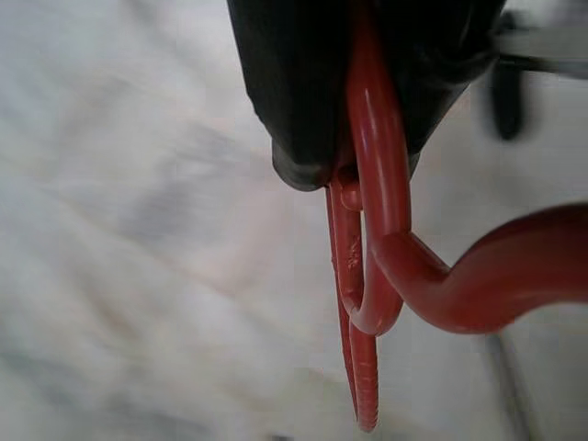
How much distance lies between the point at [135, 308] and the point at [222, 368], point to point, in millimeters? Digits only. 193
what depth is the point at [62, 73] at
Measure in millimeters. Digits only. 642
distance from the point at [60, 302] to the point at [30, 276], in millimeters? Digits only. 76
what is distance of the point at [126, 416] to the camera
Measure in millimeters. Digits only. 682
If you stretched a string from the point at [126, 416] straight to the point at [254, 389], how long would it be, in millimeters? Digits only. 258
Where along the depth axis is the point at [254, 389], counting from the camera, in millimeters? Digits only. 650
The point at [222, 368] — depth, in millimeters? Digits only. 652
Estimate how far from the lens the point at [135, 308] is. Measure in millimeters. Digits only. 661
